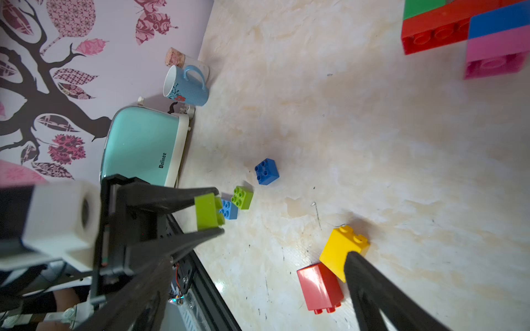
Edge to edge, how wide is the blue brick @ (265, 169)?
3.7 centimetres

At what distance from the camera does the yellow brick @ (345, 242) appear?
19.6 centimetres

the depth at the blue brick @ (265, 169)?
31.1 centimetres

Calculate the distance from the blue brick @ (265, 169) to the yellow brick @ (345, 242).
15.5 centimetres

